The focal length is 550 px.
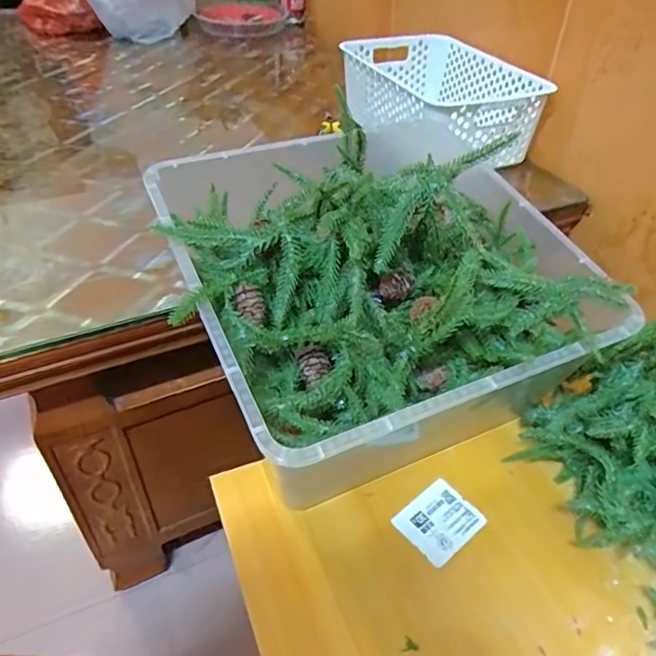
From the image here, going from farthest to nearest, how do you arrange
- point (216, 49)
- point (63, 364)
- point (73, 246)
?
point (216, 49) > point (73, 246) > point (63, 364)

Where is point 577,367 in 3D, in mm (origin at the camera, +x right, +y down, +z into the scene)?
(204, 32, 445)

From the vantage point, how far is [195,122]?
103.1 cm

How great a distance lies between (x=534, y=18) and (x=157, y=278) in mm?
1251

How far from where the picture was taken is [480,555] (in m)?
0.404

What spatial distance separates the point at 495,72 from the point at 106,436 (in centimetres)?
79.6

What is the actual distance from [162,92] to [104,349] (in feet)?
2.339

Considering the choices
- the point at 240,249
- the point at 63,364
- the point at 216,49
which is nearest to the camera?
the point at 240,249

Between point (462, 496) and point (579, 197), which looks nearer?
point (462, 496)

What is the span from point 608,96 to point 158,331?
63.7 cm

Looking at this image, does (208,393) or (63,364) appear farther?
(208,393)

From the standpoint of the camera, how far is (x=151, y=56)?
123.9 centimetres

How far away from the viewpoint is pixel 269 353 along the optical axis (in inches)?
15.38

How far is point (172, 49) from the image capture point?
1467mm

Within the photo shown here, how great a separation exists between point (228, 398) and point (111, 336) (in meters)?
0.200

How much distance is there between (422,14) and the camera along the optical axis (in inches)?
52.73

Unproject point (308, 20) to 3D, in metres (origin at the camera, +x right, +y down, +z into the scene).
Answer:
(-0.060, -0.953, 1.692)

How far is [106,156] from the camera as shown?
872mm

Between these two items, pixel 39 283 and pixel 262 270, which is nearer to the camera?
pixel 262 270

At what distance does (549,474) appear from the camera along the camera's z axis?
452 mm

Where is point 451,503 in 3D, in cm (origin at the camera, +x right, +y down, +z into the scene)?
(9.8, 13.9, 43.3)

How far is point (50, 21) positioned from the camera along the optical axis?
4.680ft

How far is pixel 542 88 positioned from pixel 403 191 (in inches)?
20.49
